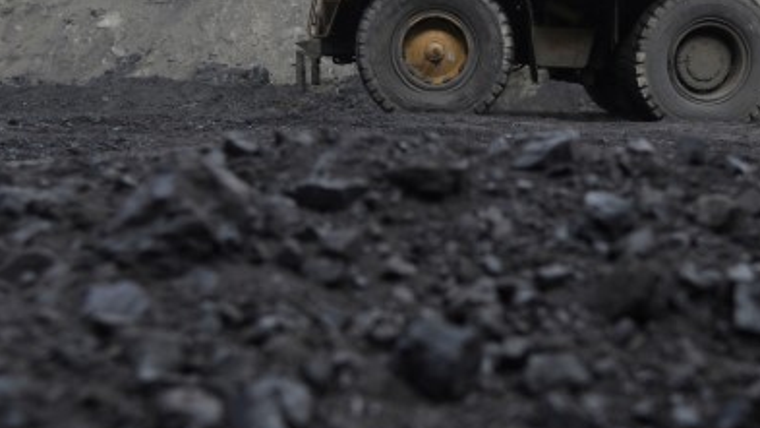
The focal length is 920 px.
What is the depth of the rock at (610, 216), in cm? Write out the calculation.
Endpoints: (586, 214), (636, 214)
Actual span ≈ 13.7 cm
Apparent span = 636 − 586 = 50 px
Depth = focal length × actual span / apparent span = 920 × 13.7 / 50 = 252.1 cm
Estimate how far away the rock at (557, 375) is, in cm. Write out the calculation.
Endpoints: (524, 379), (589, 372)
Actual span ≈ 13.6 cm
Apparent span = √((589 − 524)² + (379 − 372)²) = 65 px
Depth = focal length × actual span / apparent span = 920 × 13.6 / 65 = 192.5 cm
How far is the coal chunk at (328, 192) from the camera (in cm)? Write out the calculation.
Endpoints: (289, 191), (363, 195)
Actual span ≈ 20.1 cm
Apparent span = √((363 − 289)² + (195 − 191)²) = 74 px
Depth = focal length × actual span / apparent span = 920 × 20.1 / 74 = 249.9 cm
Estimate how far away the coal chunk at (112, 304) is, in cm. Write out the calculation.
Endpoints: (83, 304), (150, 304)
Actual span ≈ 14.4 cm
Apparent span = 150 − 83 = 67 px
Depth = focal length × actual span / apparent span = 920 × 14.4 / 67 = 197.7 cm
